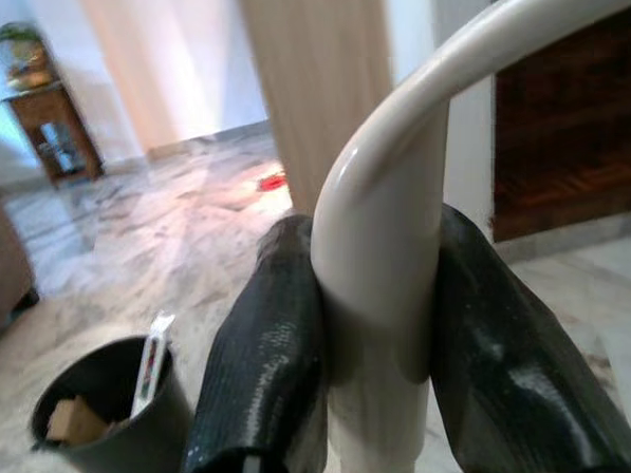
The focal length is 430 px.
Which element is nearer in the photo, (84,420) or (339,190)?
(339,190)

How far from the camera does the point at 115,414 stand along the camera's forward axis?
96.7 cm

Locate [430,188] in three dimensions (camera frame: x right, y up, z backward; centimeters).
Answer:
(1.7, 0.7, -6.2)

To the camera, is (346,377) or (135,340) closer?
(346,377)

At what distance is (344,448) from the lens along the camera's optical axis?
9.4cm

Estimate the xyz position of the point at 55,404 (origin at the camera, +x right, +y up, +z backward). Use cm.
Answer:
(-52.7, -34.2, -87.2)

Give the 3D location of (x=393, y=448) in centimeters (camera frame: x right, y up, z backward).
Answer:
(1.7, -4.6, -9.2)

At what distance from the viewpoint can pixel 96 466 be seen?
2.654 feet

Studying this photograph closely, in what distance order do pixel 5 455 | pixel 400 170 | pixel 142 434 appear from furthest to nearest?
pixel 5 455
pixel 142 434
pixel 400 170

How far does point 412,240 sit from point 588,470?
1.91 inches

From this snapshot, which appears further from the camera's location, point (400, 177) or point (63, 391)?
point (63, 391)

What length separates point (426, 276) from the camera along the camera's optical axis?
6.6cm

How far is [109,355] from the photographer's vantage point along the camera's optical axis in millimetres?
950

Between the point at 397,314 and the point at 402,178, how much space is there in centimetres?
2.2

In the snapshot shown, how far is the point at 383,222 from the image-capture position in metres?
0.060

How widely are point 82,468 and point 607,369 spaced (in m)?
1.090

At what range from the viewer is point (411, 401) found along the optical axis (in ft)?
0.274

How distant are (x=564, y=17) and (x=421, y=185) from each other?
35 mm

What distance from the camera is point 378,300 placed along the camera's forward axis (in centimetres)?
6.5

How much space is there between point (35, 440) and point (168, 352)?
282 millimetres

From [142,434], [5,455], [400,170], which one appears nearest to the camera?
[400,170]

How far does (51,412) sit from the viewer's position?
0.860m
